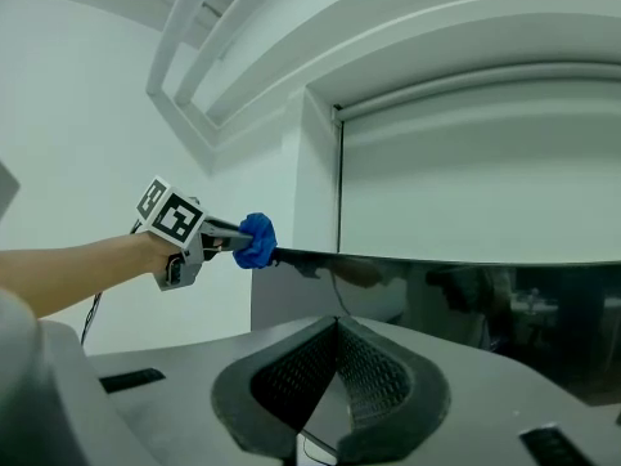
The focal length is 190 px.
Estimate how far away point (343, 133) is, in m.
0.778
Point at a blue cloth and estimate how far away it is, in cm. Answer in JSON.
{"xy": [256, 254], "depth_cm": 34.9}
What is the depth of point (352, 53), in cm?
51.8
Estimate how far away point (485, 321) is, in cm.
15.5
